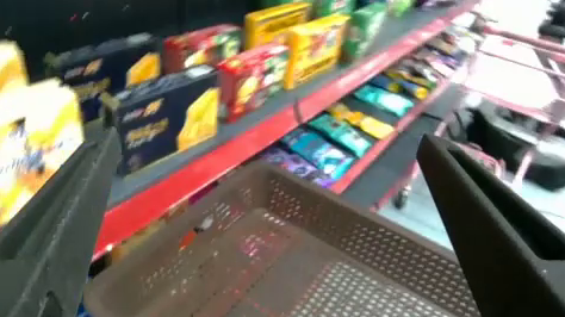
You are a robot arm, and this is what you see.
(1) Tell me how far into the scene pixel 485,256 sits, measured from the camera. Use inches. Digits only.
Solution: 3.7
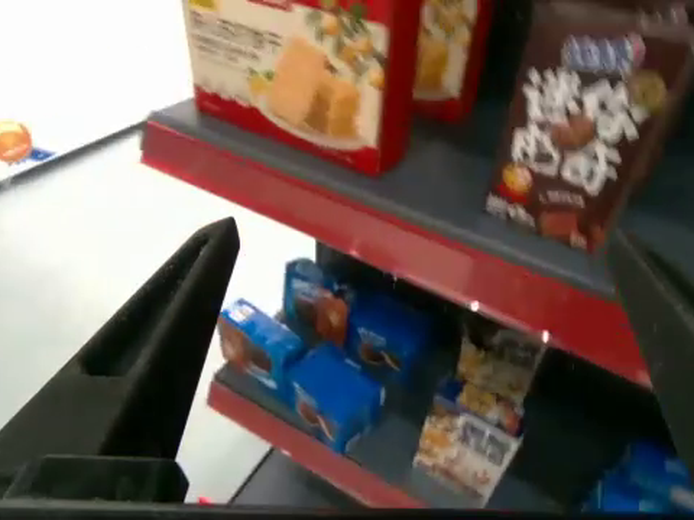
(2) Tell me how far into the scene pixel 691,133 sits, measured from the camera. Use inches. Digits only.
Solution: 18.6
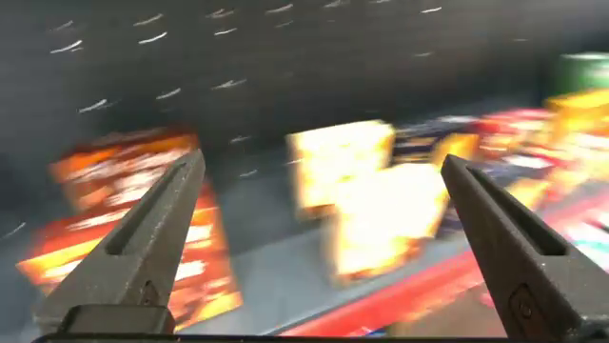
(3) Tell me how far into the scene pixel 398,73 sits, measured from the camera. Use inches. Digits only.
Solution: 22.9
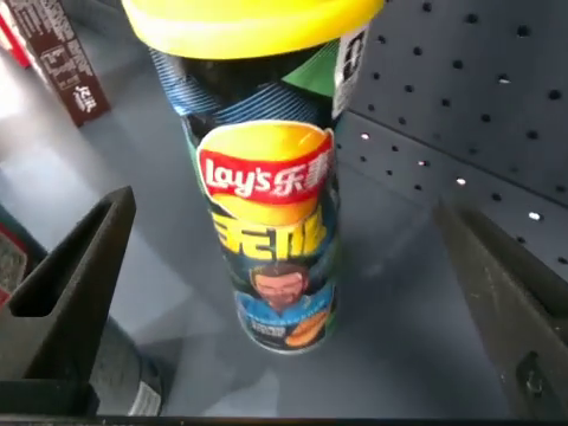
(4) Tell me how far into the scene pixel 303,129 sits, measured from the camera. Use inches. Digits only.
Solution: 4.5
